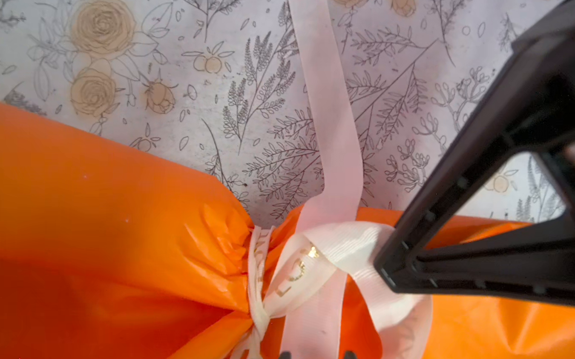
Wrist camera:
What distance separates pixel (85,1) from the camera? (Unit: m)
Its depth is about 0.205 m.
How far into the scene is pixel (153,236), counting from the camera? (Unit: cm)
That's 11.6 cm.
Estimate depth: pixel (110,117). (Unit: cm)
It's about 19.3 cm away.
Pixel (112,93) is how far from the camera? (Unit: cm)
19.5 cm from the camera.
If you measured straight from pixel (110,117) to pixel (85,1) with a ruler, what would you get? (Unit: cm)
Roughly 7.3 cm in a straight line.
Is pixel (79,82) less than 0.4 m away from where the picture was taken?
Yes
